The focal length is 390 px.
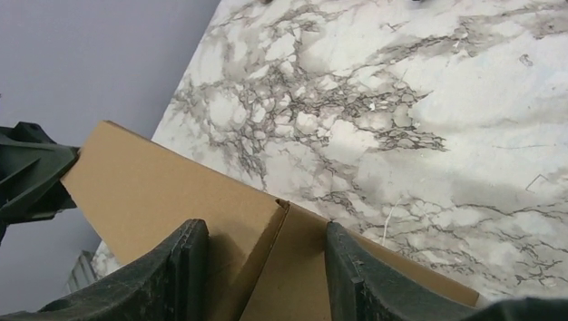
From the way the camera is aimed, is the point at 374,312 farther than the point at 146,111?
No

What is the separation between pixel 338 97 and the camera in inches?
16.15

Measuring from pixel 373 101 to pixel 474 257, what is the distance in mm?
173

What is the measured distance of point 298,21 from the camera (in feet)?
1.71

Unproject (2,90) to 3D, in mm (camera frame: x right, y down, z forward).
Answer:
(-449, -112, 624)

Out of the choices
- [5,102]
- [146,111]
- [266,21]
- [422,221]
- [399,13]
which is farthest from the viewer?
[146,111]

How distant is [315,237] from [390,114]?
0.23 meters

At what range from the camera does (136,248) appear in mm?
186

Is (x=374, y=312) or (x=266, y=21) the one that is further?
(x=266, y=21)

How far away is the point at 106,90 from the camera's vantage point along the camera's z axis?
0.71 m

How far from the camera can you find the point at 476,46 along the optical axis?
319 mm

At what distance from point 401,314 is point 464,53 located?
0.32 meters

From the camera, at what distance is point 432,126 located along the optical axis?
31.9 centimetres

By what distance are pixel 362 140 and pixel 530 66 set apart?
0.14 meters

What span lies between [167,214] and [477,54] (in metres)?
0.27

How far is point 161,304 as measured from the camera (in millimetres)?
84

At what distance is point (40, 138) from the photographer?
0.38m

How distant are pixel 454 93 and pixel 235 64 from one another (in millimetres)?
363

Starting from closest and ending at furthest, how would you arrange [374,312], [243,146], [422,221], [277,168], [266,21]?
[374,312]
[422,221]
[277,168]
[243,146]
[266,21]

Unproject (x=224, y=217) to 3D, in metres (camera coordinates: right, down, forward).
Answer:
(-0.023, 0.022, 0.149)

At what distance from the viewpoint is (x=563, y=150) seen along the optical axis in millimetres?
246

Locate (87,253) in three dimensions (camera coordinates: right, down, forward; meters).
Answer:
(-0.381, 0.181, 0.750)

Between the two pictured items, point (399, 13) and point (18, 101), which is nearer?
point (399, 13)
